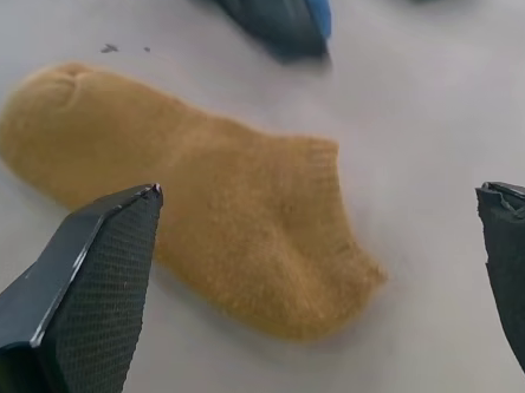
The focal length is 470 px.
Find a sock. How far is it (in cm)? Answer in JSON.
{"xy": [212, 208], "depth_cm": 18.7}
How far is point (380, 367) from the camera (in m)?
0.17
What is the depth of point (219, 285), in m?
0.17
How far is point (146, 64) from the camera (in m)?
0.24
